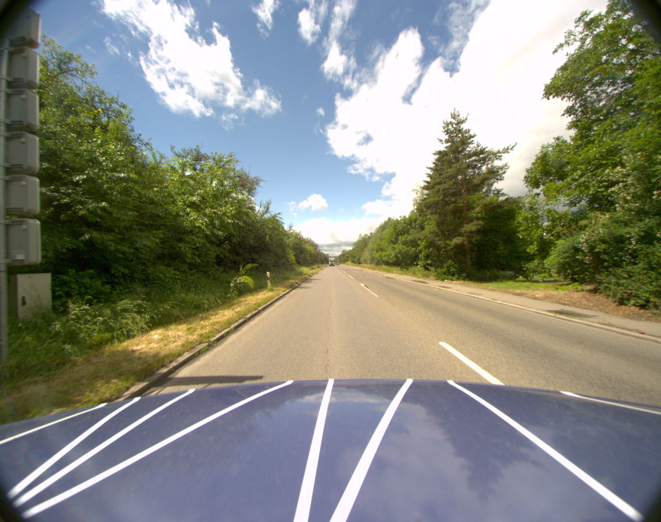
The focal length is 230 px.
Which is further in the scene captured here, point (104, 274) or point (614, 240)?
point (104, 274)

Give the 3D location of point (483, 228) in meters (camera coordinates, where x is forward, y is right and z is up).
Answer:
(18.73, 12.26, 2.80)

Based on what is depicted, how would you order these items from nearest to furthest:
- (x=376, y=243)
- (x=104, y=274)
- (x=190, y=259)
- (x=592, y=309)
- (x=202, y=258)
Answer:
1. (x=592, y=309)
2. (x=104, y=274)
3. (x=190, y=259)
4. (x=202, y=258)
5. (x=376, y=243)

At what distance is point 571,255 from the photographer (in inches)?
323

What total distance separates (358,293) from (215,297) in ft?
22.0

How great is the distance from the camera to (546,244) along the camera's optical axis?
13683mm

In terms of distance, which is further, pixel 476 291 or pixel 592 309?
pixel 476 291

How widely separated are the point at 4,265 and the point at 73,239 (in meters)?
4.30

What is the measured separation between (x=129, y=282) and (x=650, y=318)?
1537cm

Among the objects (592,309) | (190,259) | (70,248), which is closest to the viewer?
(70,248)

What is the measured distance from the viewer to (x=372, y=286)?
1540cm

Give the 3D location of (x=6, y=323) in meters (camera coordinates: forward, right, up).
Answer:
(4.86, -6.81, -1.25)

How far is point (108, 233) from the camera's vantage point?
7.00m

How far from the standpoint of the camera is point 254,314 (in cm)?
731

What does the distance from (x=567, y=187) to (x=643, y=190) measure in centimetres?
708

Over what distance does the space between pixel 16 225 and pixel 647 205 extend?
12965mm

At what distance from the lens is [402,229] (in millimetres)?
29372

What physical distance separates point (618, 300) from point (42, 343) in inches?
530

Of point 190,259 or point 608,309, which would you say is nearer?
point 608,309

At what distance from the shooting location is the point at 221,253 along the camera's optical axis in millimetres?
15114

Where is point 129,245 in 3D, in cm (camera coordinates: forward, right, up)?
(843, -736, 67)

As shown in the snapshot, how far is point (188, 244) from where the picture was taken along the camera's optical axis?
35.0ft

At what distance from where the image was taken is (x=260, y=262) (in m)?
20.2
